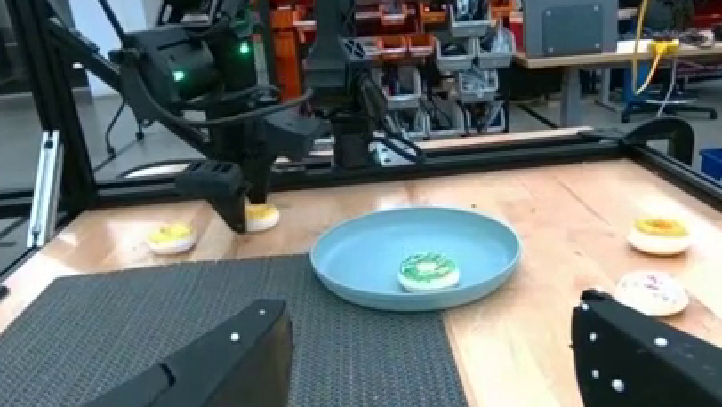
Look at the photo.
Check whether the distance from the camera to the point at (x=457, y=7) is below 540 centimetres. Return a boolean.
True
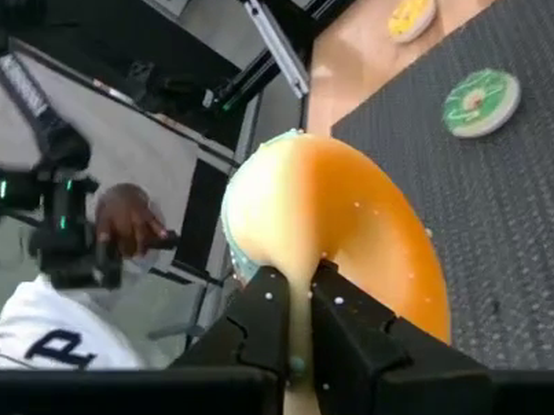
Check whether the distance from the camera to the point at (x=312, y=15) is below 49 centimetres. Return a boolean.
False
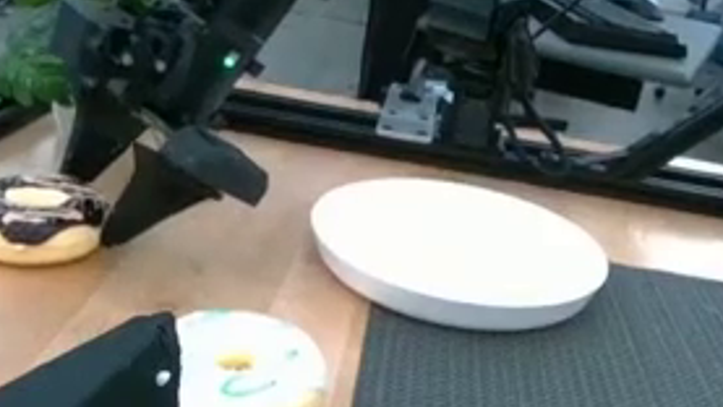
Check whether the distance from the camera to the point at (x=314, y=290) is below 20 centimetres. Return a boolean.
False
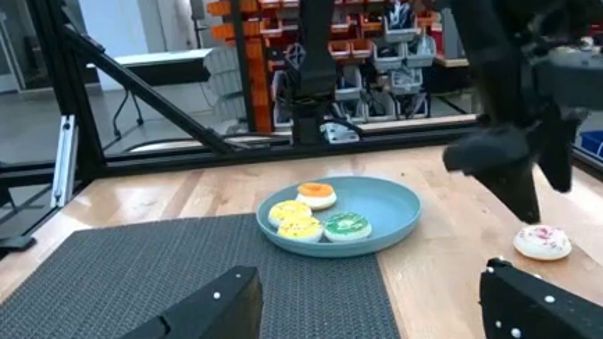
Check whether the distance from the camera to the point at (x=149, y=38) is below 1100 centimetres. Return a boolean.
True
